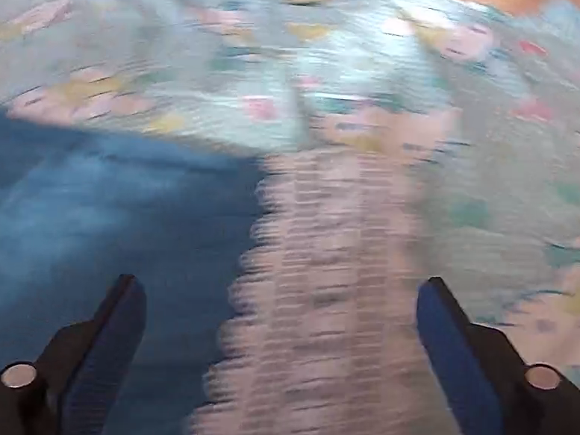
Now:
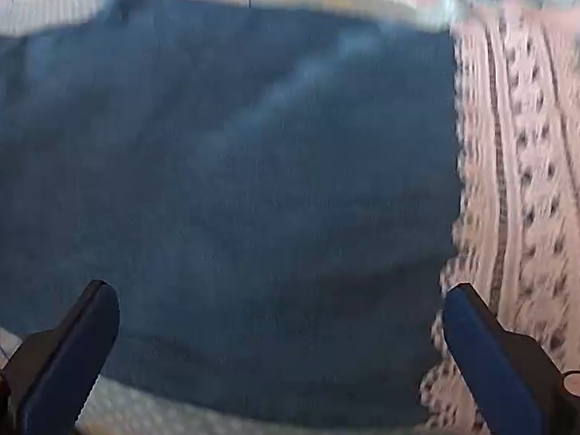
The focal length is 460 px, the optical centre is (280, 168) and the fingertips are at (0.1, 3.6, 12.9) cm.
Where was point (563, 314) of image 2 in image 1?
out of view
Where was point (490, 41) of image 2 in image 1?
[301, 178]
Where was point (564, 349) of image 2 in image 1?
out of view
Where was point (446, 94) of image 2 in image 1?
[238, 247]
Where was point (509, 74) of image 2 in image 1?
[316, 218]
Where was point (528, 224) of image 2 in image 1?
[291, 415]
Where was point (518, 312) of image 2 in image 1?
out of view
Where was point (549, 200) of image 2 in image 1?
[323, 385]
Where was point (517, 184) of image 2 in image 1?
[291, 364]
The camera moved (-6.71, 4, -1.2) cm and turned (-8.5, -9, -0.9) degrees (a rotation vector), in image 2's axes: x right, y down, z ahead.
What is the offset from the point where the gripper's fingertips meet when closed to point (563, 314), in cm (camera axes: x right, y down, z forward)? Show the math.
In image 1: out of view, so can't triangulate
Estimated depth ~ 12.5 cm
Right of the camera ~ 9.4 cm
Down from the camera ~ 4.8 cm
Offset = (right, down, depth) - fingertips = (9.4, 4.8, 12.5) - (0.1, 3.6, 12.9) = (9.3, 1.2, -0.4) cm
Between the fingers? no
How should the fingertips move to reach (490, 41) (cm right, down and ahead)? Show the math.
In image 1: (301, 178)
Lens distortion: too large to triangulate
Estimated depth ~ 21.9 cm
Right of the camera ~ 11.2 cm
Down from the camera ~ -6.7 cm
Offset = (right, down, depth) - fingertips = (11.2, -6.7, 21.9) - (0.1, 3.6, 12.9) = (11.1, -10.3, 9.0) cm
Between the fingers? no
